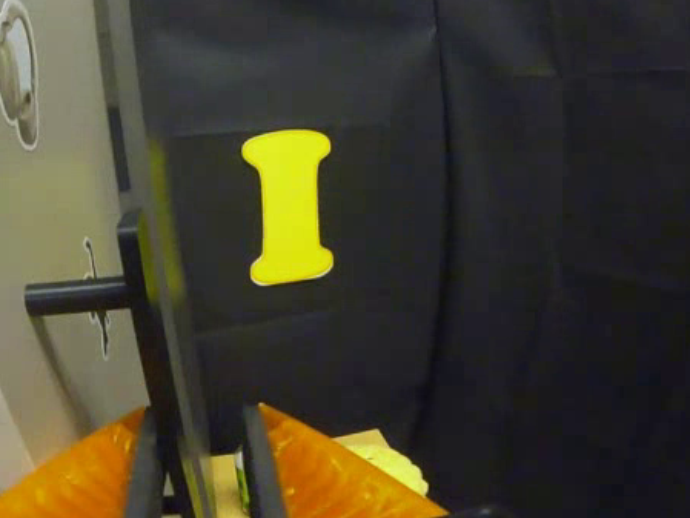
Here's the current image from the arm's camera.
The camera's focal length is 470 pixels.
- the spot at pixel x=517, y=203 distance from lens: 74.2 cm
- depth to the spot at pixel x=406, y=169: 76.1 cm
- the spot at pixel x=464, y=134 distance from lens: 74.6 cm
